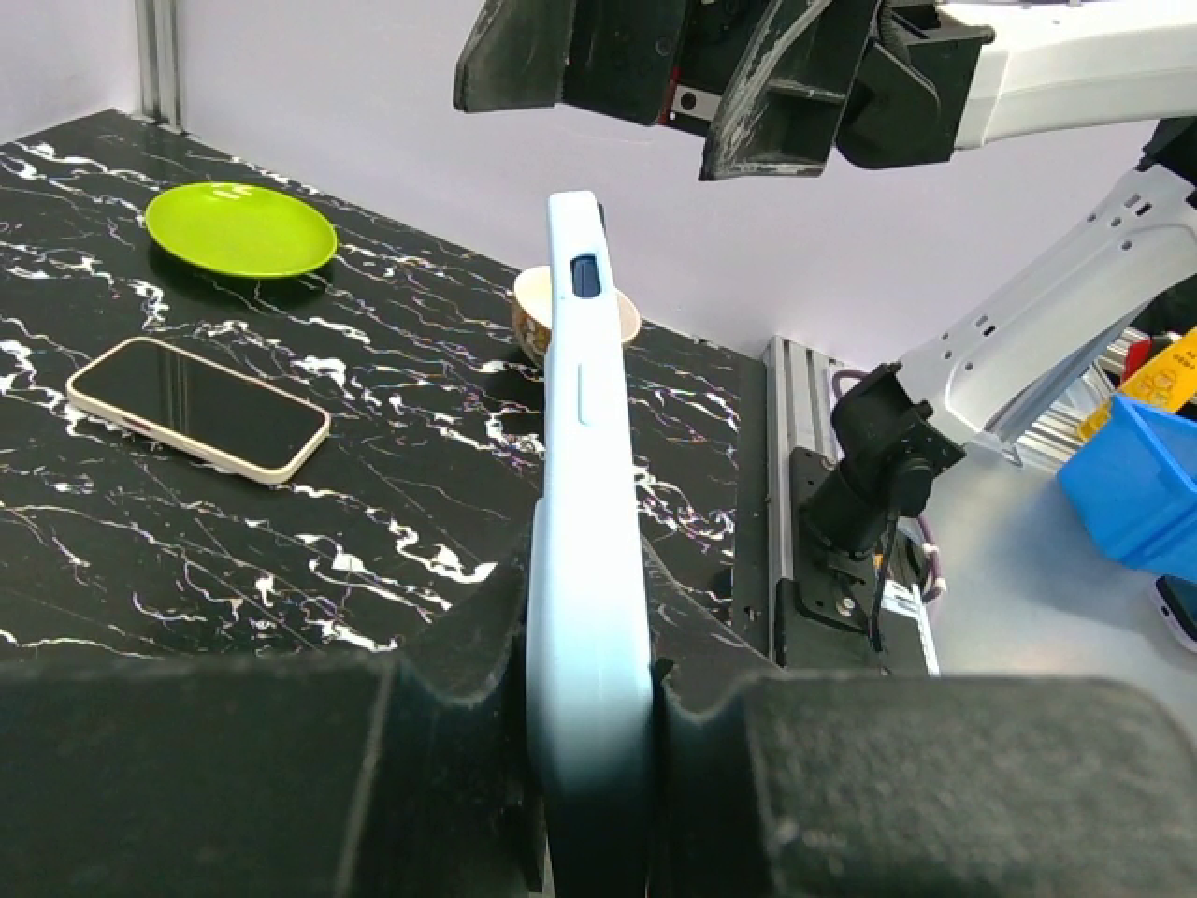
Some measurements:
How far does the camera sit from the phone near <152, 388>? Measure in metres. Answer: 0.480 metres.
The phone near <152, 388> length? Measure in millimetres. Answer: 157 millimetres.
